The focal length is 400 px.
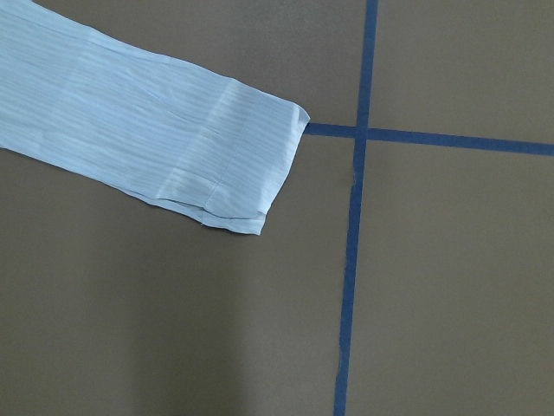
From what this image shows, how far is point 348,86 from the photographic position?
342mm

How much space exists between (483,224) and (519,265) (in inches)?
1.87

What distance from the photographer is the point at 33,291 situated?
330mm

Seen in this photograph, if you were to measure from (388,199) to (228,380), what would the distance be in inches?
7.95

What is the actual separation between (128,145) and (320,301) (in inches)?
8.17

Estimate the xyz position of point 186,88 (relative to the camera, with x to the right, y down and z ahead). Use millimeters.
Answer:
(-77, -99, 338)

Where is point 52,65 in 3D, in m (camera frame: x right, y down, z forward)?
(-0.189, -0.118, 0.335)

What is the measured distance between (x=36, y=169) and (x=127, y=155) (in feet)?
0.25

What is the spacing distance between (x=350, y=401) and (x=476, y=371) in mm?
111

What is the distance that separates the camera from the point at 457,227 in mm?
342

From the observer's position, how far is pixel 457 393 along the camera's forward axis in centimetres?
33.8

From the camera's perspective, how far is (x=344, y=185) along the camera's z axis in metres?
0.34

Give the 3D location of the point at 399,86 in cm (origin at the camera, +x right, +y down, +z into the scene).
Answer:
(10.4, -10.3, 34.4)

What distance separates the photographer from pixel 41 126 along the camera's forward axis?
33.3cm

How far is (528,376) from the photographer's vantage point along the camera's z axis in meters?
0.34

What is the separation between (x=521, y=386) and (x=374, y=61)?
0.30 m

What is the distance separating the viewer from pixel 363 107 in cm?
34.2

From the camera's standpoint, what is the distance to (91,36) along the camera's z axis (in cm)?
33.5
